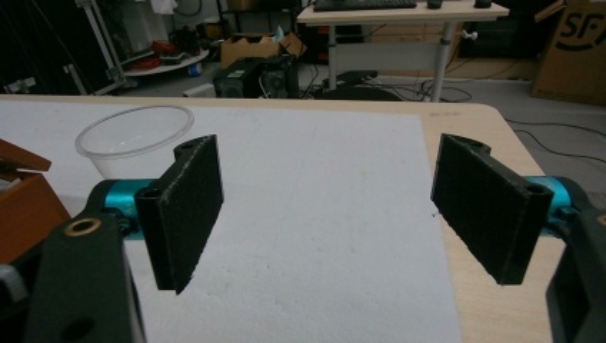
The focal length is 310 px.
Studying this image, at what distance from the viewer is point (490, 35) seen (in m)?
2.19

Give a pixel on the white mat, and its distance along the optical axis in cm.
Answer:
(322,172), 30.6 cm

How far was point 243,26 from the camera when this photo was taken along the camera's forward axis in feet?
10.60

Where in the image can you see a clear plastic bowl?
(135,135)

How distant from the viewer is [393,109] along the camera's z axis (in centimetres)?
44.5

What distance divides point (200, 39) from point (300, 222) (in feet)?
10.82

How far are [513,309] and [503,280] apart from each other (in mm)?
132

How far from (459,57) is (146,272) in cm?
266.5

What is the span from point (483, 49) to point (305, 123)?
7.965 ft

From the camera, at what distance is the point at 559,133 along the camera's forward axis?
5.262 ft

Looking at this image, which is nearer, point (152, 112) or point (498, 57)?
point (152, 112)

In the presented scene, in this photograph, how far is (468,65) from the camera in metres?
2.33

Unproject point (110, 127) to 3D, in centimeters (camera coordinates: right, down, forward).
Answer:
(-13.2, -3.0, 21.2)

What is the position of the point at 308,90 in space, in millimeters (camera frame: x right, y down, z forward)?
(40, -592, 2257)

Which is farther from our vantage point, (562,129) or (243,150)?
(562,129)

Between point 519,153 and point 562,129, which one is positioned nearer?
point 519,153

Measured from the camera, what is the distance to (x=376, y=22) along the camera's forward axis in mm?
1265

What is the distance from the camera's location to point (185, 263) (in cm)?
8.3

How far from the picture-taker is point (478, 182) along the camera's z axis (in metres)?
0.09
